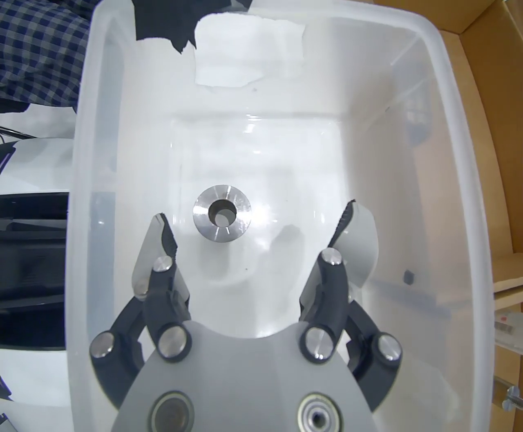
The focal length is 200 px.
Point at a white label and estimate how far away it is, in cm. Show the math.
Pixel: (245, 53)
Edges: (196, 48), (303, 52)
Size in the image = sqrt((303 - 196)^2 + (52 - 48)^2) = 107 px
Actual size ≈ 7.0 cm
Distance = focal length * actual size / size in the image = 200 * 7.0 / 107 = 13.1 cm
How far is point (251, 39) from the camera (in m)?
0.116
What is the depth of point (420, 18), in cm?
10.2
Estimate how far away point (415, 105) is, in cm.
11.9
